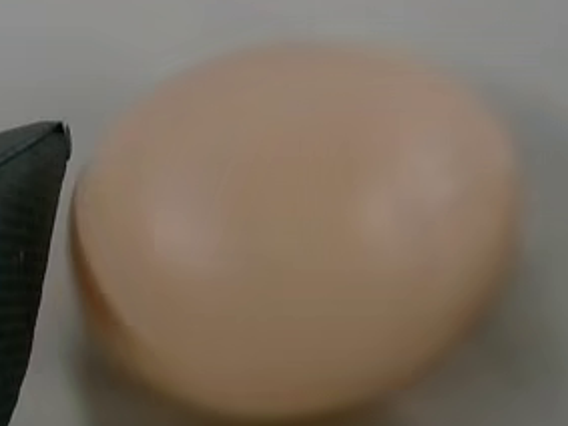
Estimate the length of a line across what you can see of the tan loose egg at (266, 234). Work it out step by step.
True size ≈ 5.1 cm
Edge pixels: (73, 234), (514, 234)
Apparent size = 514 - 73 = 441 px
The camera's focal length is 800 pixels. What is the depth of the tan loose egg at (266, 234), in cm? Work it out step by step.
Depth = focal length · true size / apparent size = 800 · 5.1 / 441 = 9.3 cm
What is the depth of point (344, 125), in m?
0.093
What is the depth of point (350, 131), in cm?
9.3
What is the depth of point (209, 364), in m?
0.081
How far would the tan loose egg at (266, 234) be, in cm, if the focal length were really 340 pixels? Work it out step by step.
Depth = focal length · true size / apparent size = 340 · 5.1 / 441 = 3.9 cm
